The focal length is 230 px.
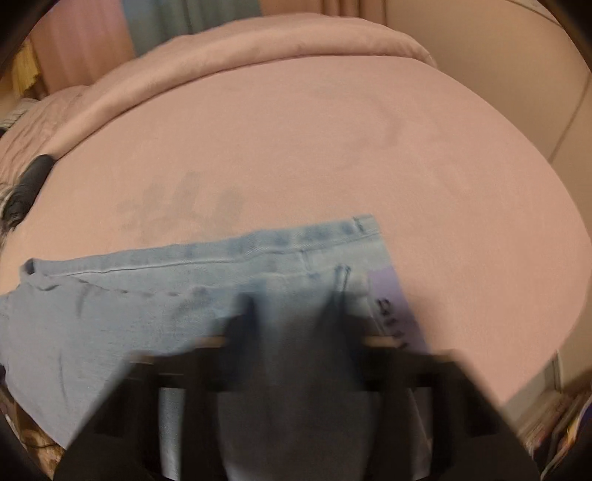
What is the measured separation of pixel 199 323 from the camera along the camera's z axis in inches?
4.89

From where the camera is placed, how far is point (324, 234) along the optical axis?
0.150m

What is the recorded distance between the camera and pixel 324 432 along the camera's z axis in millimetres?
86

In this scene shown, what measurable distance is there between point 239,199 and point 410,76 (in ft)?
1.379

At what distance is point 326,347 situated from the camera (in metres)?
0.113

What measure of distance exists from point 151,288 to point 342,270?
0.135 meters

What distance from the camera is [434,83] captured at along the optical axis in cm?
30.6

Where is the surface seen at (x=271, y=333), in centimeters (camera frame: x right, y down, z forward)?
(-1.5, 5.1, 12.1)

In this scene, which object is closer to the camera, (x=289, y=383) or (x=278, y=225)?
(x=289, y=383)

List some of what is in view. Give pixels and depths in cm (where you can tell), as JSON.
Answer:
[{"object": "pale purple label", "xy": [392, 300], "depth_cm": 12.0}, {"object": "rolled pink blanket", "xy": [259, 41]}, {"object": "bed", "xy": [333, 148], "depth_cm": 19.7}, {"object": "pants", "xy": [130, 296], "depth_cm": 13.5}]

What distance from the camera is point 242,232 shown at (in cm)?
15.6

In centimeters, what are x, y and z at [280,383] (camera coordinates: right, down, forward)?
(-0.9, 7.5, 10.5)

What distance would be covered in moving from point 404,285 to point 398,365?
7.4 centimetres

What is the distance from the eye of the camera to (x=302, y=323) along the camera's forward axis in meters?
0.122

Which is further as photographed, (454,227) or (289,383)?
(454,227)

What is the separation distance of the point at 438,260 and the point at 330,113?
0.662 feet

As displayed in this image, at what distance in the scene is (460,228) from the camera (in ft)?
0.473

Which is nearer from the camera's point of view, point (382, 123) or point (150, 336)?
point (150, 336)
